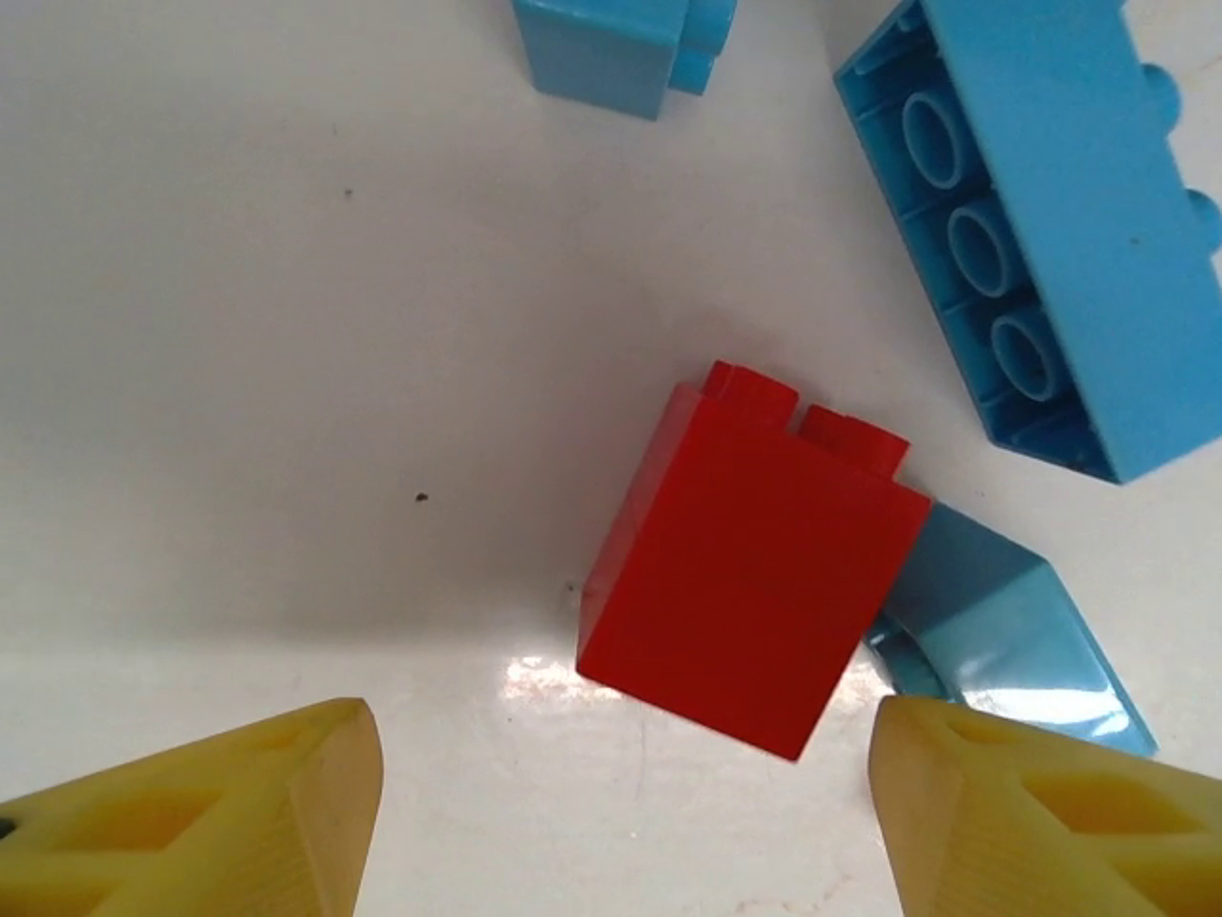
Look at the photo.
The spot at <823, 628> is 31 mm above the tabletop.
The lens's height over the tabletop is 119 mm.
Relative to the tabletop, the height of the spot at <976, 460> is 0 mm.
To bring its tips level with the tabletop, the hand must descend 33 mm.
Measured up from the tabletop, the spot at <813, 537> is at 31 mm.
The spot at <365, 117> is 0 mm above the tabletop.
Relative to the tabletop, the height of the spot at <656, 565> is 31 mm.
